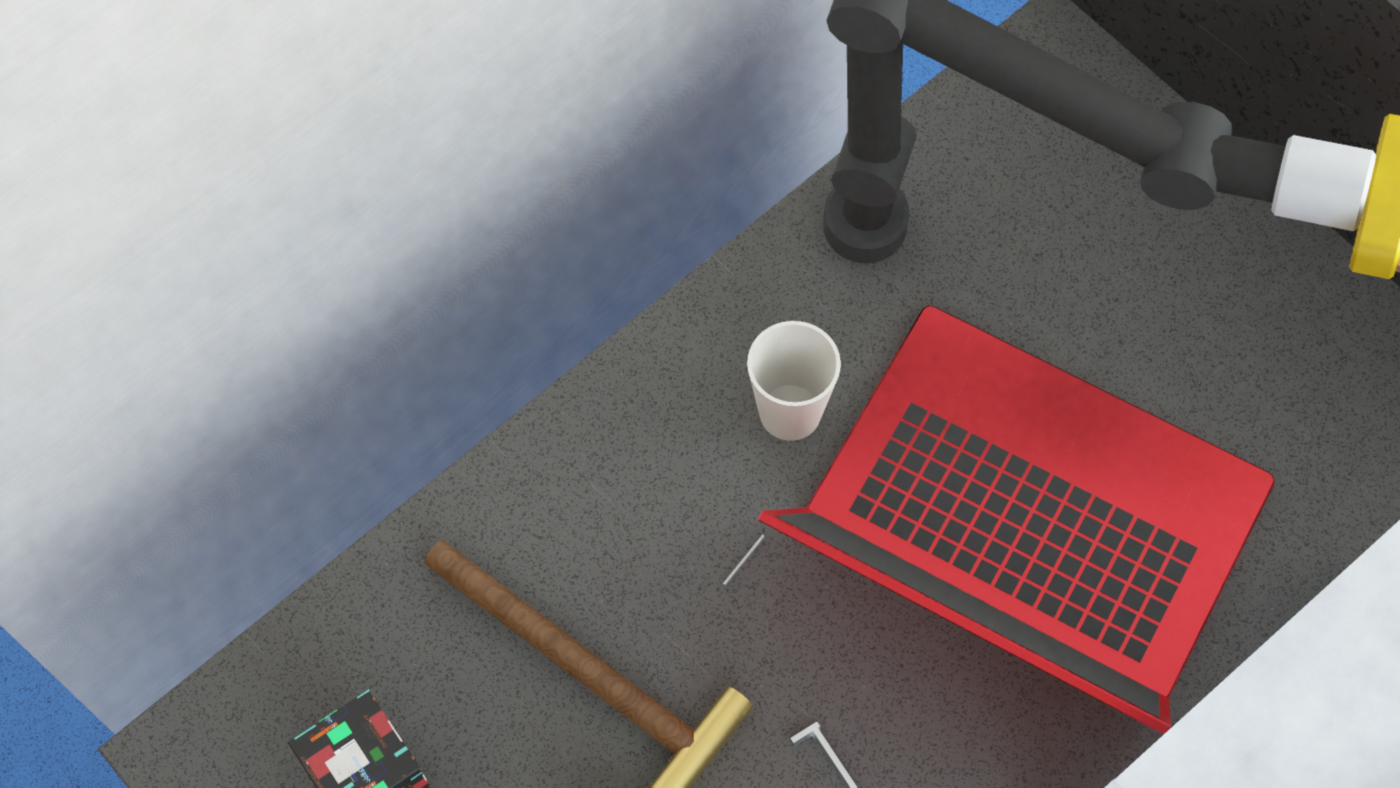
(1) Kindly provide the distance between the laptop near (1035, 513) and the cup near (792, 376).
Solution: About 0.23 m apart.
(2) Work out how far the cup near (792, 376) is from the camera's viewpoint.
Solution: That's 1.79 m.
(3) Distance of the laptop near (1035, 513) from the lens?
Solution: Around 1.75 m.
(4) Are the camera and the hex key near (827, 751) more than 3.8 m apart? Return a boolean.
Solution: False
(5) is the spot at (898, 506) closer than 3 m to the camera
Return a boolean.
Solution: True
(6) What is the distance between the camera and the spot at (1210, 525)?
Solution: Roughly 1.74 m.
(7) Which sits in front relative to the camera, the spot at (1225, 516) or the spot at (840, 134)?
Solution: The spot at (1225, 516) is closest.
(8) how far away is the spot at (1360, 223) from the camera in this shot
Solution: That's 1.54 m.
